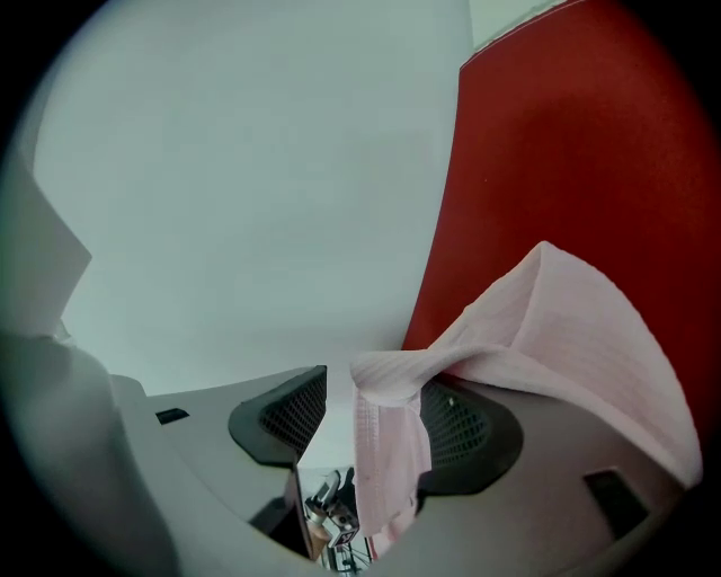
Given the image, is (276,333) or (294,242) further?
(276,333)

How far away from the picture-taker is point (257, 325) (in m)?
0.193

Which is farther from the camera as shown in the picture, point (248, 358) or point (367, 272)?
point (248, 358)

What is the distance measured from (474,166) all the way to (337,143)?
119mm

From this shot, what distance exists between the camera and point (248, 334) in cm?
19.7

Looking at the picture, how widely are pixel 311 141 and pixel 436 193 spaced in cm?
12.7

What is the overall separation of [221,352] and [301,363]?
129 mm

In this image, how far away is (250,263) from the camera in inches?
6.22

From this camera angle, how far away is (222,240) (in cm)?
14.1

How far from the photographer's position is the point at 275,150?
0.116 m

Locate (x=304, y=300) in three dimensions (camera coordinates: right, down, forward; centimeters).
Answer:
(-7.1, 1.5, 18.7)

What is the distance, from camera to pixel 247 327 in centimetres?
19.2

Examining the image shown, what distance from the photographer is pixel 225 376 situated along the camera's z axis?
0.757 ft

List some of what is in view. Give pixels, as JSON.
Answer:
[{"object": "shirt", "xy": [388, 451]}]

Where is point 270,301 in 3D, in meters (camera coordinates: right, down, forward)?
(-0.111, 0.017, 0.181)

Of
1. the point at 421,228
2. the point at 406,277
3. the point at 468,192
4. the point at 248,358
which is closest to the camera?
the point at 468,192

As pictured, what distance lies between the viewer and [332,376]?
10.16 inches

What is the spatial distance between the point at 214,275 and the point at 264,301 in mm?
66
